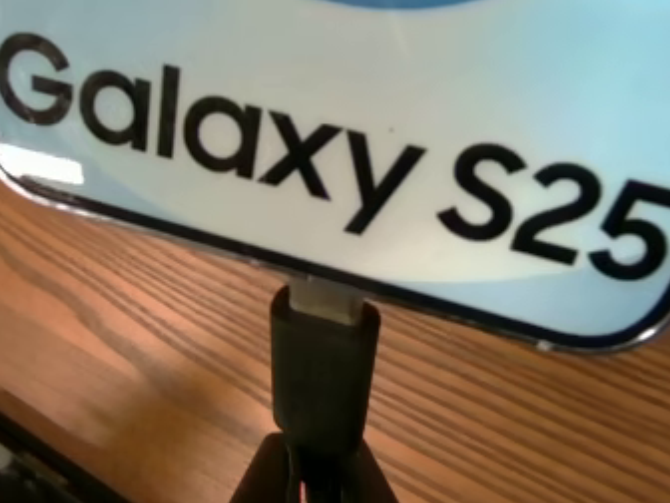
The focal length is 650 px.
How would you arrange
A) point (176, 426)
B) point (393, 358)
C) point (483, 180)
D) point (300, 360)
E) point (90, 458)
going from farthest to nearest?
point (90, 458)
point (176, 426)
point (393, 358)
point (300, 360)
point (483, 180)

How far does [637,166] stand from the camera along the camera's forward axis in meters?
0.049

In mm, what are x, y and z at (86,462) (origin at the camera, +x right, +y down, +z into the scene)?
(-170, 144, 442)

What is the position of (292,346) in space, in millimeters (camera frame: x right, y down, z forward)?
(-6, 12, 83)

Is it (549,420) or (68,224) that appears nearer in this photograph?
(549,420)

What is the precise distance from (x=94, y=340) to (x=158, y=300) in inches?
2.54

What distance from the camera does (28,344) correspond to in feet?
1.489

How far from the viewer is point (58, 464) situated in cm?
43.9

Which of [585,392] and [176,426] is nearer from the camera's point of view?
[585,392]

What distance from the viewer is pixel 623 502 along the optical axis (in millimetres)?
293

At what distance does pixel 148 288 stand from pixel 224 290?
5.7 centimetres

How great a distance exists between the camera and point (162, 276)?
39.3cm

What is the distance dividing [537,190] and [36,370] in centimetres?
47.0

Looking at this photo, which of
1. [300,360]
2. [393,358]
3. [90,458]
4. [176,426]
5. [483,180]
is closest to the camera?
[483,180]

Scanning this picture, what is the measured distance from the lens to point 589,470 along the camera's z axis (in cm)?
29.7

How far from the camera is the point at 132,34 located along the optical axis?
0.179 ft

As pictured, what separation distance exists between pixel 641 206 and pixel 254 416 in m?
0.346

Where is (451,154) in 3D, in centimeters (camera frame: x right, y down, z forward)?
(0.9, -0.8, 5.2)

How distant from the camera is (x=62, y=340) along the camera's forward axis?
43.8cm

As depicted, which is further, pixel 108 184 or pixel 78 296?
pixel 78 296

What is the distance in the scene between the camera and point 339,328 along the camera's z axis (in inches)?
3.20

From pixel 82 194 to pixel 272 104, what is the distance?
2.2 centimetres

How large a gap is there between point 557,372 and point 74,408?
1.041 ft
